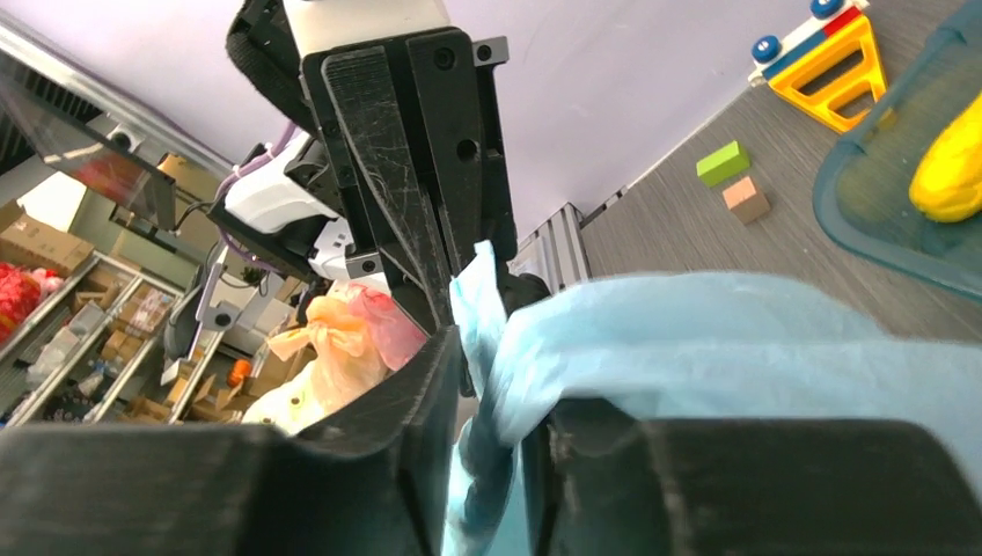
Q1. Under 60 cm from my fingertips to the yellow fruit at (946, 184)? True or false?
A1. True.

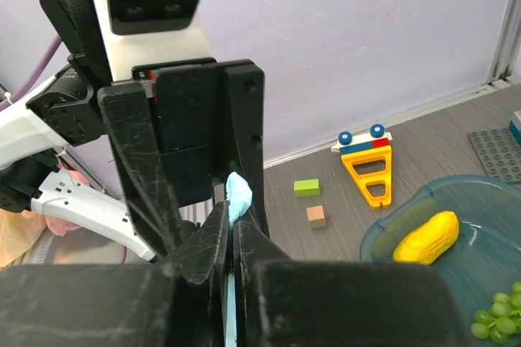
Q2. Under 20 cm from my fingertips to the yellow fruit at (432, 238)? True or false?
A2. False.

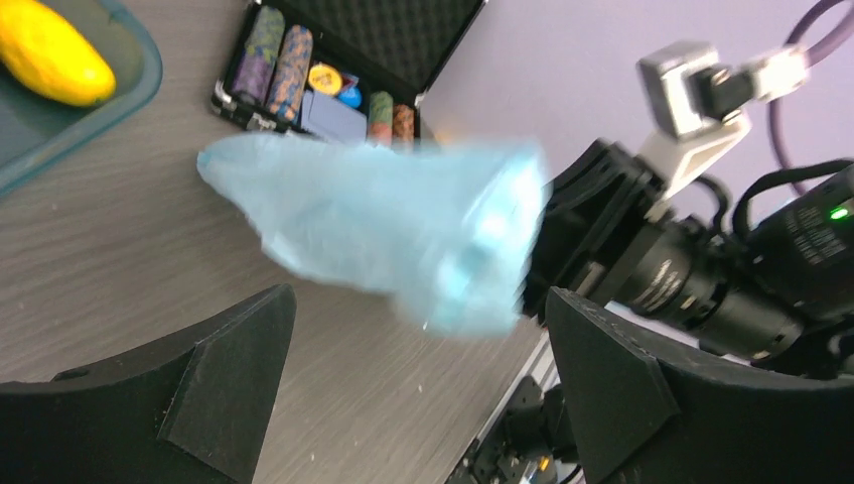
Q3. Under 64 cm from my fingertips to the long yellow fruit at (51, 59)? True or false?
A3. True.

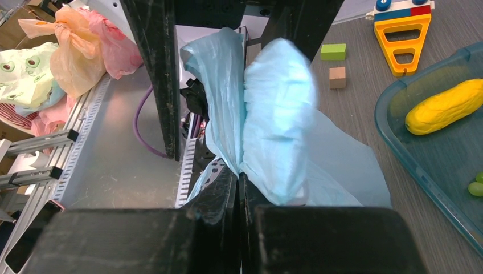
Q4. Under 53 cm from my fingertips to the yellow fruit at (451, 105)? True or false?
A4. True.

